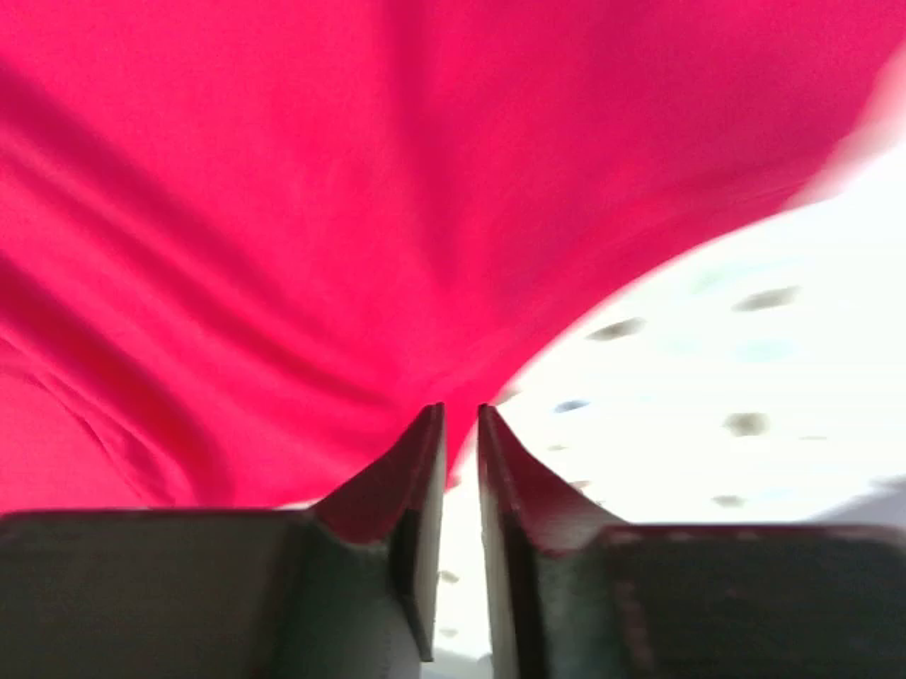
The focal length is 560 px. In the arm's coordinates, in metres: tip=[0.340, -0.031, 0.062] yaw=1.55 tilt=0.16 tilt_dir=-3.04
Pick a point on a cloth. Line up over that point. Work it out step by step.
Cloth: at (300, 222)
Where the gripper would land: (463, 300)
Error right in the image ≈ -0.051 m
Error up in the image ≈ 0.028 m
Image right, in the arm's axes = (cos(yaw), sin(yaw)) = (cos(1.55), sin(1.55)) = (0.021, 1.000)
Image up, in the arm's axes = (-sin(yaw), cos(yaw)) = (-1.000, 0.021)
Move = error right * image right + error up * image up = -0.051 * (0.021, 1.000) + 0.028 * (-1.000, 0.021) = (-0.029, -0.050) m
Target = tip + move = (0.340, -0.031) + (-0.029, -0.050) = (0.311, -0.081) m
Length of the move = sqrt((-0.029)^2 + (-0.050)^2) = 0.058 m
Lined up before the move (within 0.02 m)? 0.058 >= 0.02, so no
